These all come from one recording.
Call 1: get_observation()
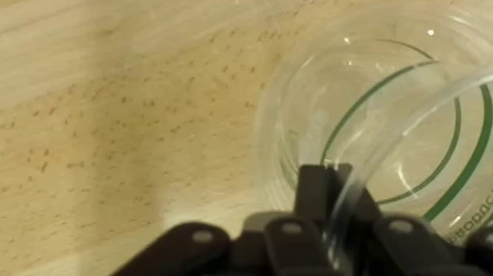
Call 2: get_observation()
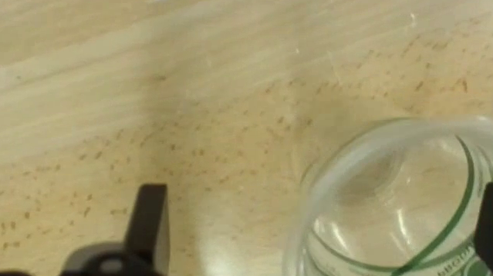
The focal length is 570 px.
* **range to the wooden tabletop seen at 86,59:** 10 inches.
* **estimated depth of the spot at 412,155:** 10 inches.
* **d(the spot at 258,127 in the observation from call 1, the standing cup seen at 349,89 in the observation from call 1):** 2 inches.
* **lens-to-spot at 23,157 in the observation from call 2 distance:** 10 inches.
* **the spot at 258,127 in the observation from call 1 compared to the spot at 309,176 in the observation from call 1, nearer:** The spot at 309,176 in the observation from call 1.
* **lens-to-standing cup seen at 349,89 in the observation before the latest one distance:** 11 inches.
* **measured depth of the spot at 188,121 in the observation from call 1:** 11 inches.
